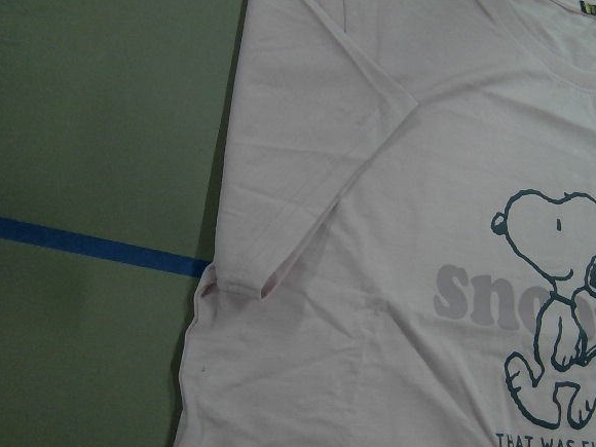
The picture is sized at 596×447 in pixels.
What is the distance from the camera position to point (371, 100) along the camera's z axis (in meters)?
0.314

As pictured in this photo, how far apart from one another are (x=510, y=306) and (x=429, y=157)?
0.115 meters

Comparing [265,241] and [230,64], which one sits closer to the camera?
[265,241]

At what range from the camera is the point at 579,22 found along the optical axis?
15.49 inches

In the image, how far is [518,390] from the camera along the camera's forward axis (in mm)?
312

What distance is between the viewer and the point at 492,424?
0.300 metres

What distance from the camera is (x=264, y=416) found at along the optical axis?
0.255 m

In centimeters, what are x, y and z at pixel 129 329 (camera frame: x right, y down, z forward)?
(-8.5, 5.4, 24.3)

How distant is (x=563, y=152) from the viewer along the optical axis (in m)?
0.362

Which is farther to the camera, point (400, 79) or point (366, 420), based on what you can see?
point (400, 79)

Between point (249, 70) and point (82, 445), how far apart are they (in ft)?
0.722

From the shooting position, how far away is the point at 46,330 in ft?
0.760

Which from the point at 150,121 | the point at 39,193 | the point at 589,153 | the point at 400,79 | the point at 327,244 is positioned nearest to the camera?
the point at 39,193

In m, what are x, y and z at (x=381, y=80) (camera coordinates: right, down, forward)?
(0.056, -0.095, 0.319)

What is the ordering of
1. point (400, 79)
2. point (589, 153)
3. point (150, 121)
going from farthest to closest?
point (589, 153) → point (400, 79) → point (150, 121)

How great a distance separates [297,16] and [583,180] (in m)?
0.248

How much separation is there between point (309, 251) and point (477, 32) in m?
0.216

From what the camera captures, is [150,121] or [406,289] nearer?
[150,121]

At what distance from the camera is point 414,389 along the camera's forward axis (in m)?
0.286

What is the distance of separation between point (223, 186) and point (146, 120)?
2.15 inches

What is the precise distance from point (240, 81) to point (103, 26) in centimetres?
7.9

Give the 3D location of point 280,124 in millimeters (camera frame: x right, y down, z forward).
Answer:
(-11, -60, 290)

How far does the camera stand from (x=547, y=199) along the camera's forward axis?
348mm
